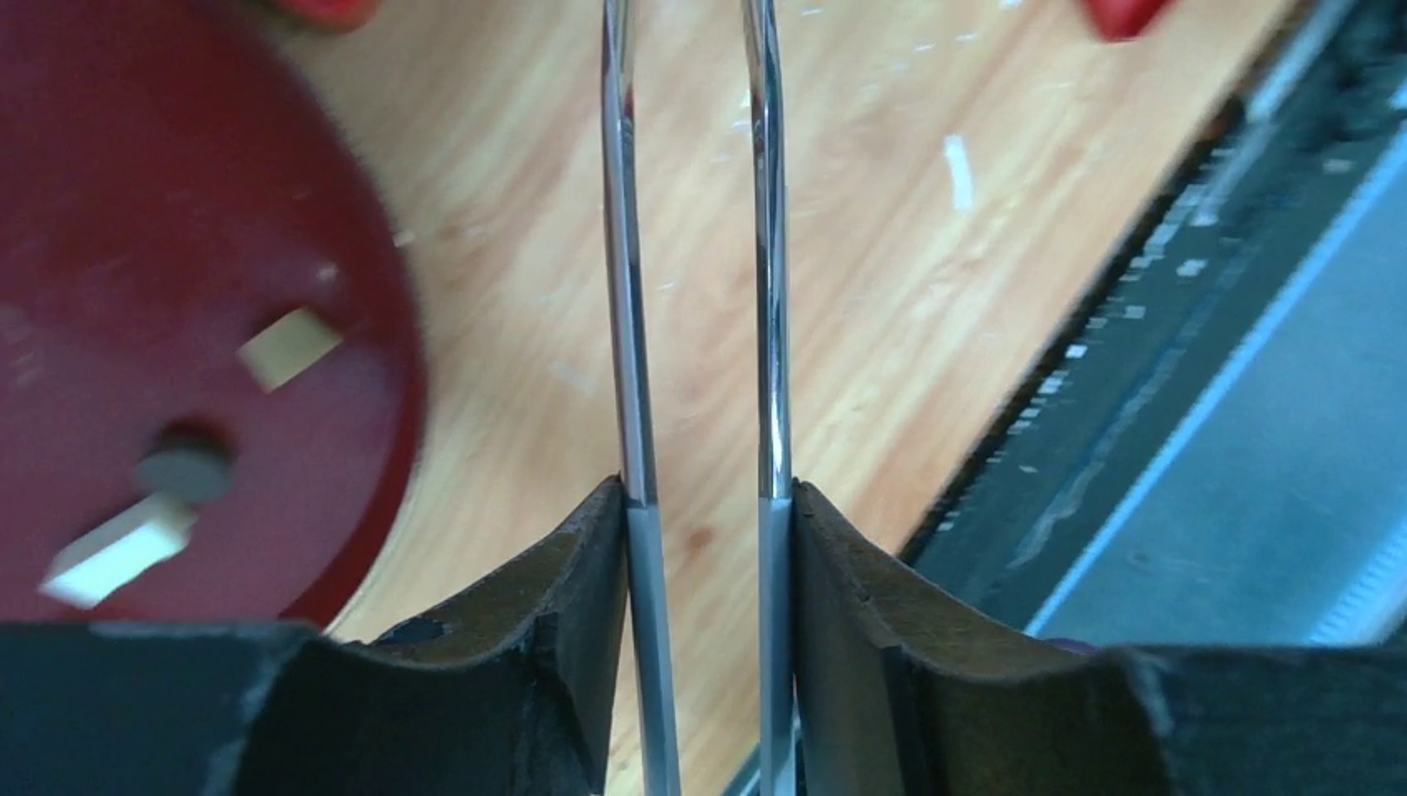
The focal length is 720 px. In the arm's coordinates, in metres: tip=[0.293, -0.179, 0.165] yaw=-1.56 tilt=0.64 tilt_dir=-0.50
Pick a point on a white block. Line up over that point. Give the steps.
White block: pixel (143, 534)
Spot straight below the gripper: (576, 324)
Error right in the picture ≈ -0.150 m
Error up in the picture ≈ -0.056 m
Picture right, in the arm's axes = (cos(yaw), sin(yaw)) = (cos(-1.56), sin(-1.56)) = (0.011, -1.000)
Picture up, in the arm's axes = (-sin(yaw), cos(yaw)) = (1.000, 0.011)
Move = error right * picture right + error up * picture up = -0.150 * (0.011, -1.000) + (-0.056) * (1.000, 0.011) = (-0.058, 0.149) m
Goal = tip + move = (0.293, -0.179) + (-0.058, 0.149) = (0.235, -0.030) m
Length of the move = sqrt((-0.058)^2 + 0.149^2) = 0.160 m
Lined up to begin with (within 0.02 m)? 0.160 >= 0.02, so no
